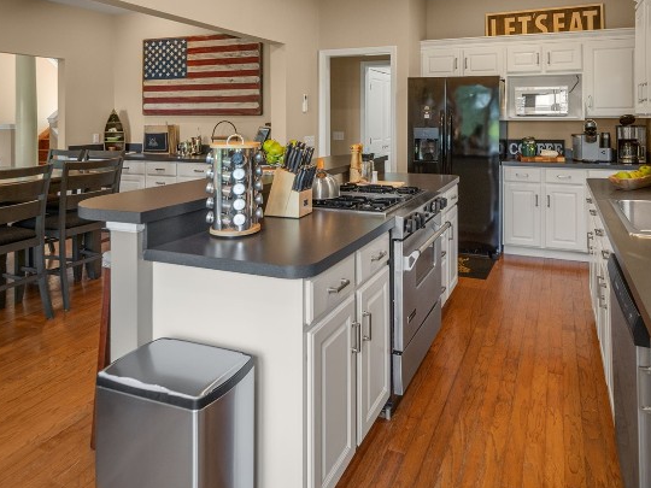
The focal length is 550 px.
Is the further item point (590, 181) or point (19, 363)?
point (590, 181)

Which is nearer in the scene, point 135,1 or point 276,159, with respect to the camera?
point 276,159

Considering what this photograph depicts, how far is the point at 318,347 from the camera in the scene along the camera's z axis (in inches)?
67.7

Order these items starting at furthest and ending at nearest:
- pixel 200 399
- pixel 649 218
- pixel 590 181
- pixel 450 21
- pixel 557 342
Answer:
1. pixel 450 21
2. pixel 590 181
3. pixel 557 342
4. pixel 649 218
5. pixel 200 399

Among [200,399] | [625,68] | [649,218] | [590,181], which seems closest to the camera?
[200,399]

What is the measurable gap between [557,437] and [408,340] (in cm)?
76

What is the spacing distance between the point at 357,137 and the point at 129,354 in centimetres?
550

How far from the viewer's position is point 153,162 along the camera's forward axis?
6397 millimetres

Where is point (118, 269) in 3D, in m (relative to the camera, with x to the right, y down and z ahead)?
(-0.68, 0.08, 1.89)

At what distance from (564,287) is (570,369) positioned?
5.43ft

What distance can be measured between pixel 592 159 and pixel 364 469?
4361mm

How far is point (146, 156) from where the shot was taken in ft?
21.4

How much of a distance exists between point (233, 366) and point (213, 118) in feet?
18.0

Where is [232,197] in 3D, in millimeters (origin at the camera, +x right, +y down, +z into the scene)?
(-325, -167, 1963)

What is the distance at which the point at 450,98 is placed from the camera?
17.3ft

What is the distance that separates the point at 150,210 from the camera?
1.87 m

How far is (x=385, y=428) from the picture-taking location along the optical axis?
2408 millimetres

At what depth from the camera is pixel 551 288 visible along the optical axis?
14.3ft

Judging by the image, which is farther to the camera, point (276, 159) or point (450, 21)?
point (450, 21)

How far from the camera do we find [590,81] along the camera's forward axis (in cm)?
510

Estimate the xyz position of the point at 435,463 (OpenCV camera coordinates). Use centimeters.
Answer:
(43, 85, 214)

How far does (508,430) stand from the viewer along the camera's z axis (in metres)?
2.33

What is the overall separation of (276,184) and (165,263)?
2.35 feet
